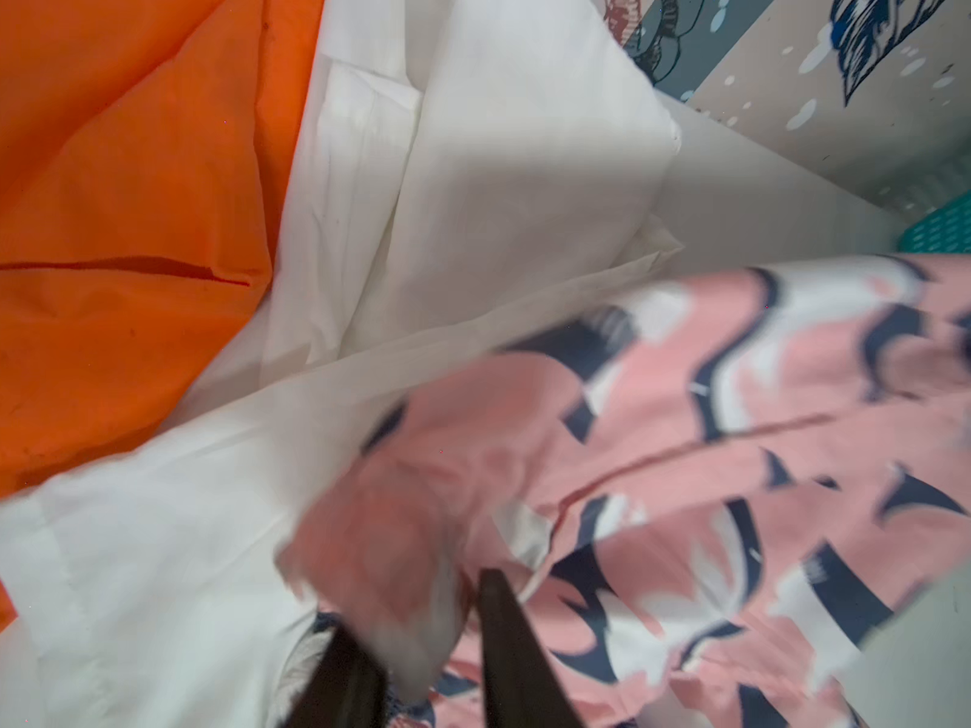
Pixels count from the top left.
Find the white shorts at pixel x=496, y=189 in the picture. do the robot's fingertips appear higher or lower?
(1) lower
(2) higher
1
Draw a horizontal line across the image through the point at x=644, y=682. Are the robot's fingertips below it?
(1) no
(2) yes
1
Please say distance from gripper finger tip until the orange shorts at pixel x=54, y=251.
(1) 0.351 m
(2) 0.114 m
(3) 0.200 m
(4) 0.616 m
3
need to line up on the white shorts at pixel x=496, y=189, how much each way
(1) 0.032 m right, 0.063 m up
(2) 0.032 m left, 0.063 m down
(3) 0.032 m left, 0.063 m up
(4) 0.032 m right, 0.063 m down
1
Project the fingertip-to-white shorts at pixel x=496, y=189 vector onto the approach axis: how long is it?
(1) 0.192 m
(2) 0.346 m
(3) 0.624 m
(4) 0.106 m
1
